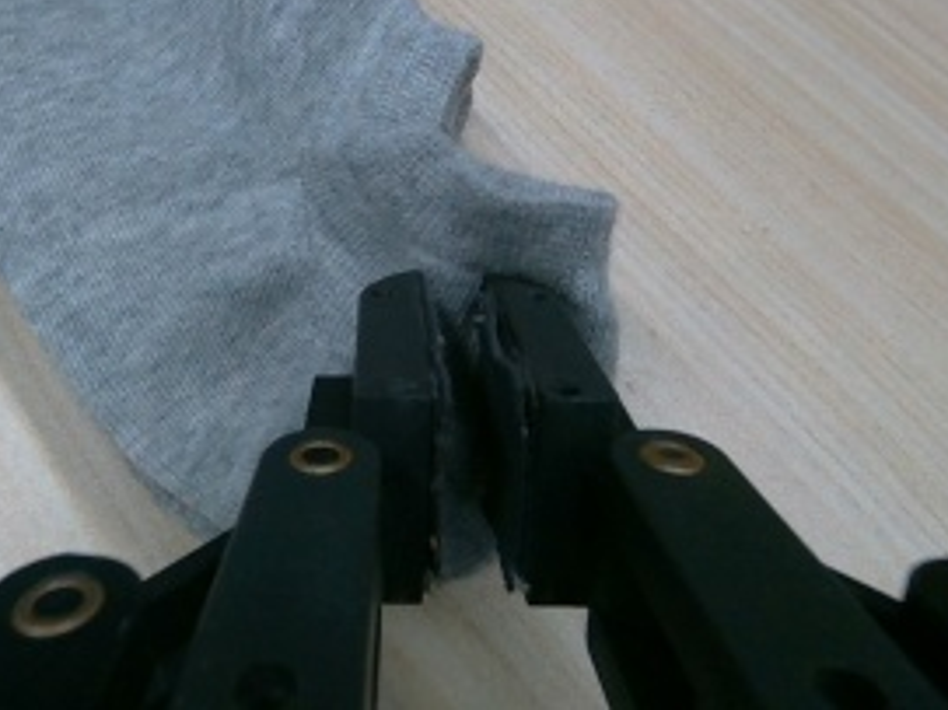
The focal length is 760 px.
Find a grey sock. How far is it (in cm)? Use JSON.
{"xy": [173, 82], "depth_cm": 13.2}
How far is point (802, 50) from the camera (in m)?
0.155
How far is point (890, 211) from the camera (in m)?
0.140
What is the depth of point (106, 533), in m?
0.106
